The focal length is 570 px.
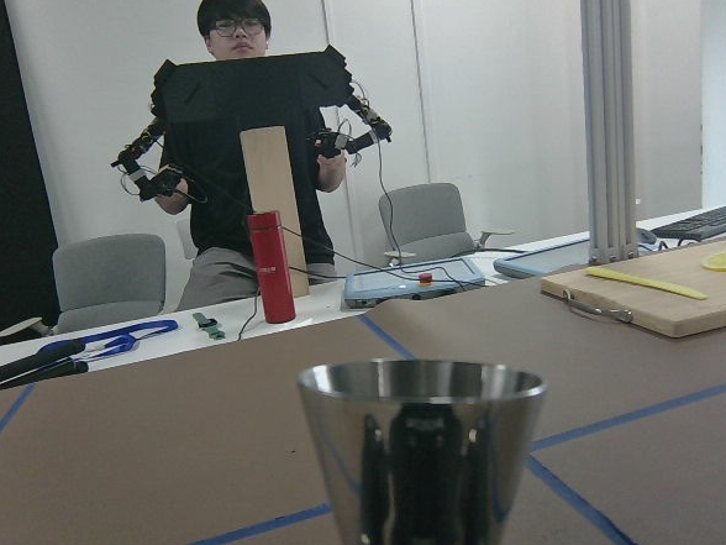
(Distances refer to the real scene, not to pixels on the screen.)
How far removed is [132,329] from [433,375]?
3.713 ft

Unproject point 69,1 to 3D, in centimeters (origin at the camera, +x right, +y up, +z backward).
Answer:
(-114.0, 105.2, -223.4)

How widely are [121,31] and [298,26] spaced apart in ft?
2.37

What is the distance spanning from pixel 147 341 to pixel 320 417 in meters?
1.05

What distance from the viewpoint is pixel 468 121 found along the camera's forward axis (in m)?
2.83

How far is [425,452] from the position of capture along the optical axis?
0.624 feet

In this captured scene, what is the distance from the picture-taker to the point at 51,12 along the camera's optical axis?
2.22m

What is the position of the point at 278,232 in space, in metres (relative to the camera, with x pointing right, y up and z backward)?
(-0.167, 0.078, -1.137)

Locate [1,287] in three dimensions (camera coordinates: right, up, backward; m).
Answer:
(-1.377, -0.057, -2.188)

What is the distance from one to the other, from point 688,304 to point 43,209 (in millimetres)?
2274

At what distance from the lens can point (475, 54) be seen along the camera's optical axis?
9.149 ft

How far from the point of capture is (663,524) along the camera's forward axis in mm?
306

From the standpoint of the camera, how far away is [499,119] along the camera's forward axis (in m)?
2.88

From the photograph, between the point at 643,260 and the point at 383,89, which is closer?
the point at 643,260

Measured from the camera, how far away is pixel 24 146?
7.100 ft

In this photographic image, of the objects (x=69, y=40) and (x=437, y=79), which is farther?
(x=437, y=79)

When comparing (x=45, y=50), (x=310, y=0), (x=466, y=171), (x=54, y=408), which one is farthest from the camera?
(x=466, y=171)

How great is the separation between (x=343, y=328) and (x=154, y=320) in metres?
0.75

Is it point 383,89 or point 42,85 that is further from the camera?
point 383,89

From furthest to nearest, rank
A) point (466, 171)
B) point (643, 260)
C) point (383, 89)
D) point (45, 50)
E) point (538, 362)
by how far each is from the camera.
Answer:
point (466, 171)
point (383, 89)
point (45, 50)
point (643, 260)
point (538, 362)

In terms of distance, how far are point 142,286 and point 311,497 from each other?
191.4cm

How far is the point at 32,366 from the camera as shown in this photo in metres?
0.93

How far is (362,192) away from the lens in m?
2.73
